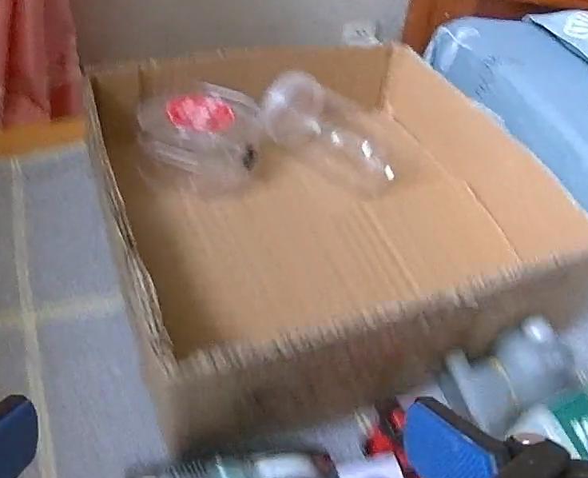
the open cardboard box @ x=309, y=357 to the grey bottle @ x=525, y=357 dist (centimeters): 11
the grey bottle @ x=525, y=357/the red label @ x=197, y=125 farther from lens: red label
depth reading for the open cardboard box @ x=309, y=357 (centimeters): 23
